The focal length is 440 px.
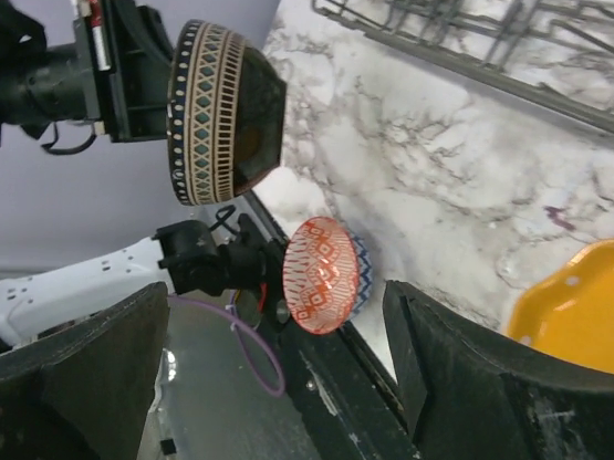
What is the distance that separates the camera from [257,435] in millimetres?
599

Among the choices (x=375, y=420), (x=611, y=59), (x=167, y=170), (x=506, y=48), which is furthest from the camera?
(x=167, y=170)

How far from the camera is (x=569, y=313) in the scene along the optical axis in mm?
255

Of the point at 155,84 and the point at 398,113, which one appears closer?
the point at 155,84

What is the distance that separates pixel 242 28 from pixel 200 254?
0.395 meters

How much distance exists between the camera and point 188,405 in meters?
0.798

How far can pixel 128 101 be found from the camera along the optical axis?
12.05 inches

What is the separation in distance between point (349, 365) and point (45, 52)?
40.0cm

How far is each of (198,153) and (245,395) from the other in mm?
498

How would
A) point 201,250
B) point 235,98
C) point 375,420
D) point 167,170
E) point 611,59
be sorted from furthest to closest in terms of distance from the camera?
point 167,170
point 201,250
point 375,420
point 611,59
point 235,98

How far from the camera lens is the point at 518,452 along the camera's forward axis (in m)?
0.061

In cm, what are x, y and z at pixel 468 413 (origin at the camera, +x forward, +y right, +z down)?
(7.8, 2.9, 3.3)

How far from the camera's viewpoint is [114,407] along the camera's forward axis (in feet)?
0.323

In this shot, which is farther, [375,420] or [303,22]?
[303,22]

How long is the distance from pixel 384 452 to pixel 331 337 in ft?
0.429

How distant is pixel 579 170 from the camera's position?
303 mm

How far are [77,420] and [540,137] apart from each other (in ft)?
1.129

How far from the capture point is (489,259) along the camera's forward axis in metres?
0.351

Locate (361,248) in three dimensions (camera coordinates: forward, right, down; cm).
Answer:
(41.0, 5.1, 1.7)

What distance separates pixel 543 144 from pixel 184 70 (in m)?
0.261

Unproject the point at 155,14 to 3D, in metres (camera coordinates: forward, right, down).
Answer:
(0.332, -0.118, -0.167)

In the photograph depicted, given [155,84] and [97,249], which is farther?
[97,249]

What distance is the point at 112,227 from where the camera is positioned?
0.804m
